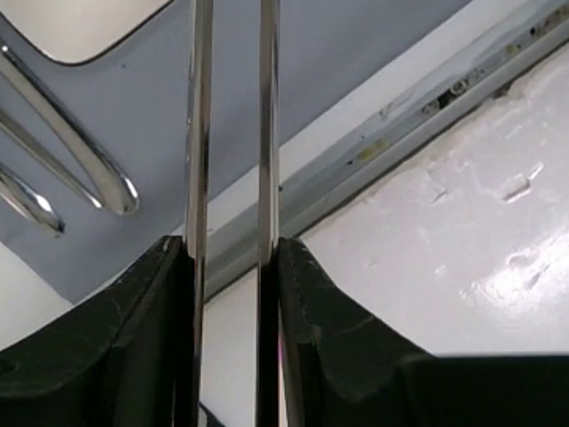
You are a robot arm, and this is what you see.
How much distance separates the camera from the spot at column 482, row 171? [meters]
roughly 0.360 meters

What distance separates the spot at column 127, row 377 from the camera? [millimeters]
roughly 82 millimeters

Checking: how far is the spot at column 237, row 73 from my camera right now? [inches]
roughly 12.5 inches

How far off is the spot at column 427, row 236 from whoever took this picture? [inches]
roughly 14.7 inches

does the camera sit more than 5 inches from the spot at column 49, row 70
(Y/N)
Y

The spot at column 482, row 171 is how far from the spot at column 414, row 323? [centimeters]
roughly 10.5 centimeters

